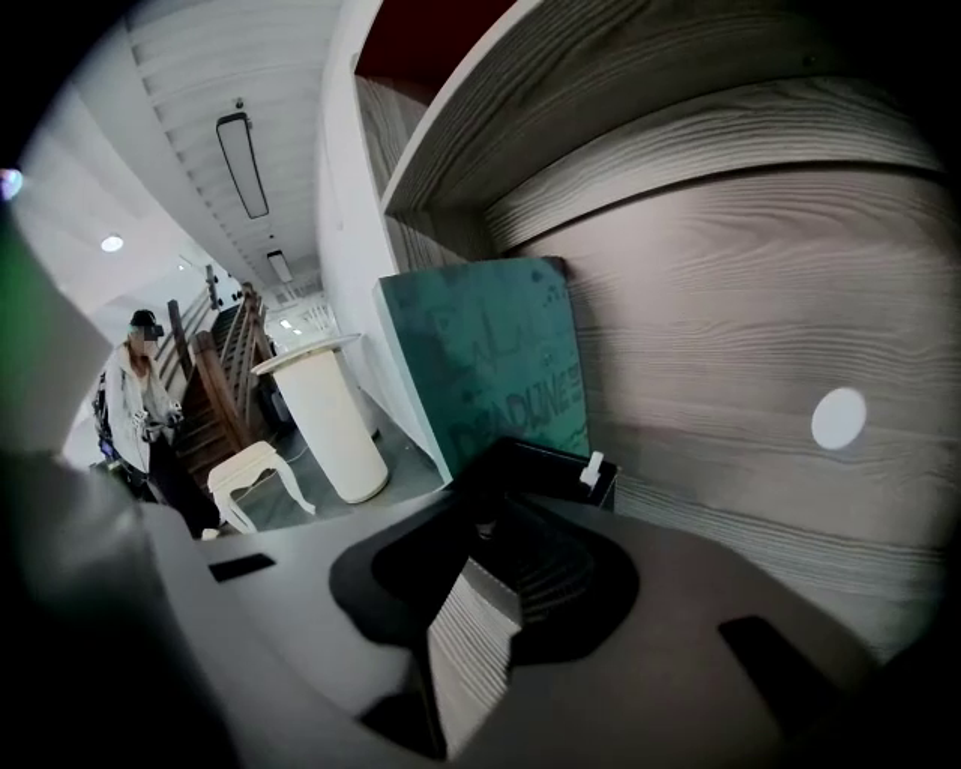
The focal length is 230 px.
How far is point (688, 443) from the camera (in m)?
0.162
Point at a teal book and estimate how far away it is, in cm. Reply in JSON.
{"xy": [488, 353], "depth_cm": 16.0}
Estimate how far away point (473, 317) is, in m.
0.151
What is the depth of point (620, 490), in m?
0.241
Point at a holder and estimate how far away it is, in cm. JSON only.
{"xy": [548, 460], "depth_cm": 14.5}
